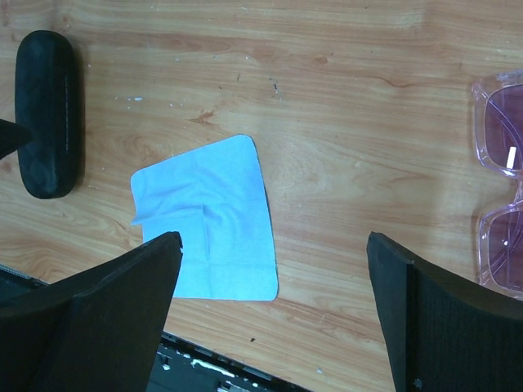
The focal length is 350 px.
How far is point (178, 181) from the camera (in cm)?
31.6
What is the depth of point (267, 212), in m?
0.289
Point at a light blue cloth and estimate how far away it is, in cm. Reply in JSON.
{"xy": [199, 192], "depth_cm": 30.8}
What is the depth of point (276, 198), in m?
0.286
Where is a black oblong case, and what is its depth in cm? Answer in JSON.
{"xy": [48, 81], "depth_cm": 32.9}
